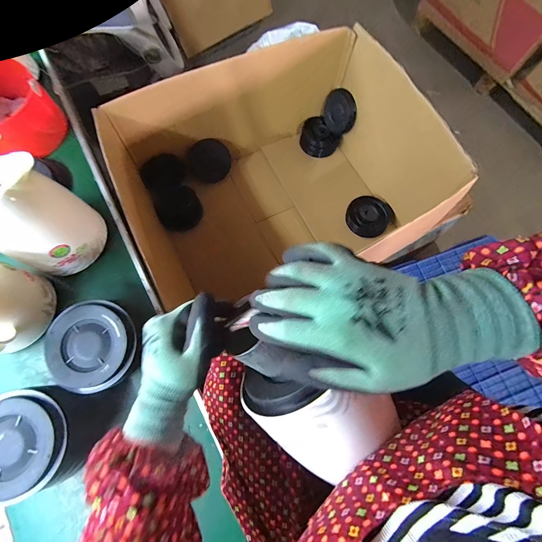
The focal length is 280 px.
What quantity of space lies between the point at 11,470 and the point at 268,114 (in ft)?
3.88

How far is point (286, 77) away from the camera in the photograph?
3.447 ft

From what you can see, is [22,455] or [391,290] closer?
[391,290]

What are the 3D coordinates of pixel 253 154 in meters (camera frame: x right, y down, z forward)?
(-0.067, -0.462, 1.114)

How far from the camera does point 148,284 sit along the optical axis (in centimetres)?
56.1

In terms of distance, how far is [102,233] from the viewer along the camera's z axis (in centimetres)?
56.8

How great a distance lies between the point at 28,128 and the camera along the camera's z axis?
23.16 inches

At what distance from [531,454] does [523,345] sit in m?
0.08

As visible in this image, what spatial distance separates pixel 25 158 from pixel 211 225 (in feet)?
2.09

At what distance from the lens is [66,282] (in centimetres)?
55.9

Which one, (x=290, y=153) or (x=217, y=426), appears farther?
(x=290, y=153)

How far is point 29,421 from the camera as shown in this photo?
1.334ft

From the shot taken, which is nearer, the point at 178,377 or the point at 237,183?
the point at 178,377

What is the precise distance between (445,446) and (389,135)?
3.168 ft

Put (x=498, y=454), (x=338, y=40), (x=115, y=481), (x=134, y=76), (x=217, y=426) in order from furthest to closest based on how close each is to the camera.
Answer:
(x=134, y=76) → (x=338, y=40) → (x=217, y=426) → (x=115, y=481) → (x=498, y=454)

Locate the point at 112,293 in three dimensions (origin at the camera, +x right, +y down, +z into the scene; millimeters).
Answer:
(-304, 43, 542)

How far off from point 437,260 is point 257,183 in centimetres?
73.8

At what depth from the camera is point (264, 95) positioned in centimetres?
106.2

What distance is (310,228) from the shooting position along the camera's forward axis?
1039 millimetres

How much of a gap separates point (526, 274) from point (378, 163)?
0.98 metres

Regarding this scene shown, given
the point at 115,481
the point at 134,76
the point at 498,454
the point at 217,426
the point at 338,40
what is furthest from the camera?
the point at 134,76

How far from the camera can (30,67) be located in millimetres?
678

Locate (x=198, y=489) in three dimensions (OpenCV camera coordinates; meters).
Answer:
(-0.073, 0.219, 0.282)
